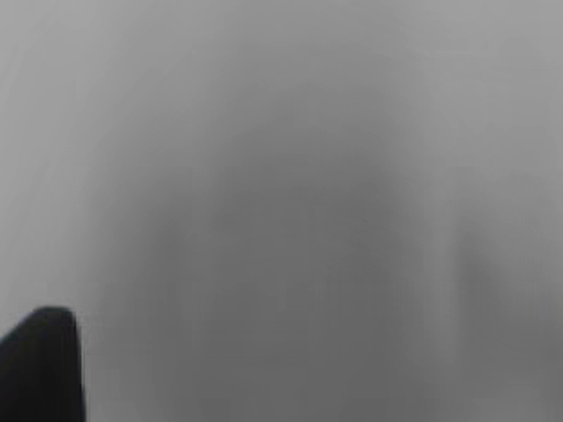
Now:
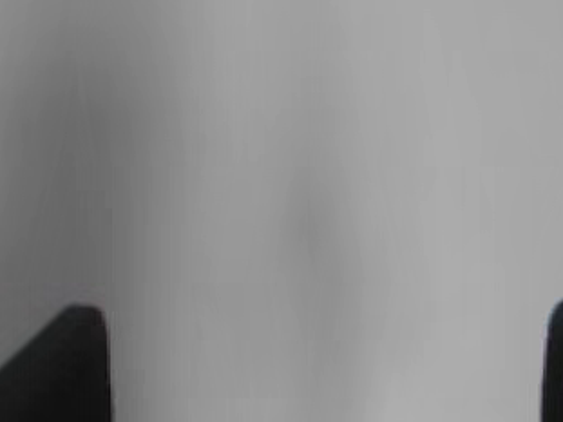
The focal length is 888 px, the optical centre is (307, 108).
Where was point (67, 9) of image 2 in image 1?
out of view
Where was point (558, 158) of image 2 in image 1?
out of view
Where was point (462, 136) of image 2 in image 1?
out of view
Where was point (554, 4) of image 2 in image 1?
out of view
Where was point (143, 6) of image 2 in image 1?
out of view
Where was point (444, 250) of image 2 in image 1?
out of view
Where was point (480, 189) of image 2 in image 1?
out of view
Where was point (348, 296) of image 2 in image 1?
out of view
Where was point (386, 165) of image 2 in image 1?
out of view
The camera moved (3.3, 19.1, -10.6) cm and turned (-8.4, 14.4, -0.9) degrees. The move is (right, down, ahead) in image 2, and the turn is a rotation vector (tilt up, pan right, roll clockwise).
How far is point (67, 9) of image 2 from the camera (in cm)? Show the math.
Same point in image 1: out of view, so can't triangulate
Depth by eye ≈ 30.3 cm
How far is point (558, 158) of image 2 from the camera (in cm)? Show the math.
Same point in image 1: out of view, so can't triangulate
Depth by eye ≈ 30.1 cm
